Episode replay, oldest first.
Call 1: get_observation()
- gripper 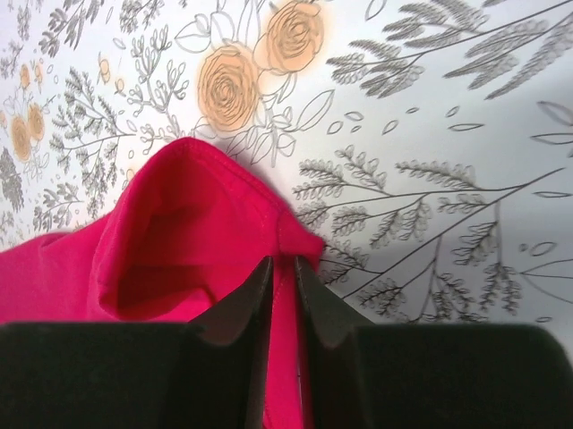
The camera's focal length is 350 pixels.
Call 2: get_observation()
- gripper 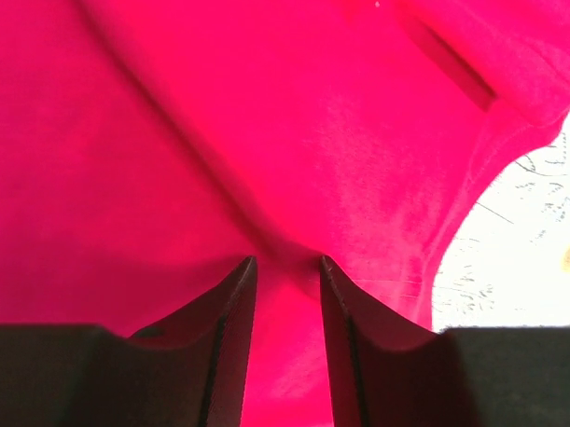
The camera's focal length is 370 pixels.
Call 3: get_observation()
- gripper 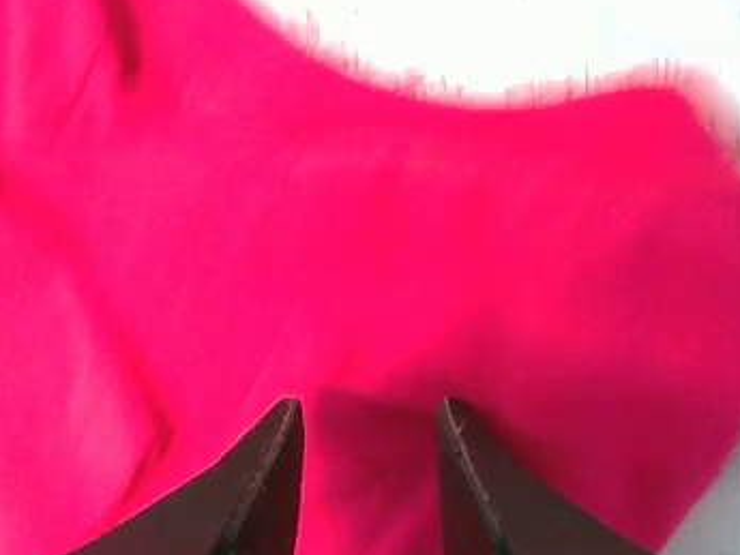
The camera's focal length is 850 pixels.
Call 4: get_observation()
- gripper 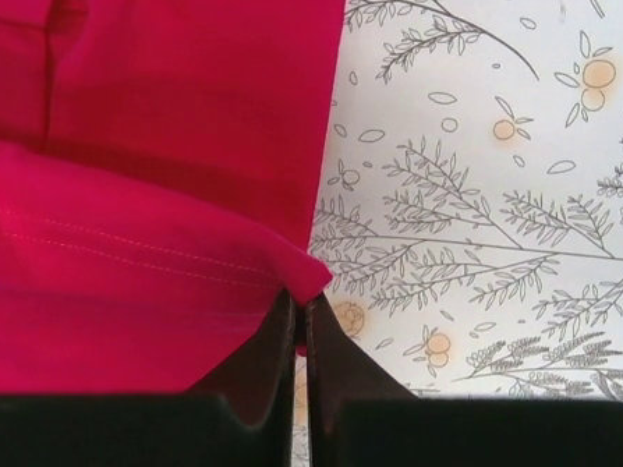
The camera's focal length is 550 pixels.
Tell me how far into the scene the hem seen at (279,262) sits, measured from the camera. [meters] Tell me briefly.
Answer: 0.141 m or so.
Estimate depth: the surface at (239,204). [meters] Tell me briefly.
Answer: Estimated at 0.220 m.
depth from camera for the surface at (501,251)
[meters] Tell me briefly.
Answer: Close to 0.235 m.
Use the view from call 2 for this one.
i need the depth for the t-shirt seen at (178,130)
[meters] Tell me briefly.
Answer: Roughly 0.124 m from the viewpoint.
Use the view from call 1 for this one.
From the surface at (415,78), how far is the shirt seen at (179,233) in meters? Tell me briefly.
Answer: It comes to 0.126 m.
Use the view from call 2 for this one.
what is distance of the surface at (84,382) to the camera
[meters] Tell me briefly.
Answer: 0.032 m or so.
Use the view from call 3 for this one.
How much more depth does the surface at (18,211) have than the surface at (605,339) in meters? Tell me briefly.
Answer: The surface at (18,211) sits 0.075 m further back.
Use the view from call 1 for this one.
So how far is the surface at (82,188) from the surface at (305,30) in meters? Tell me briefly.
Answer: Roughly 0.209 m in a straight line.
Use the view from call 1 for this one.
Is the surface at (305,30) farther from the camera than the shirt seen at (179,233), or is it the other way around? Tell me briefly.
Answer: I think the shirt seen at (179,233).
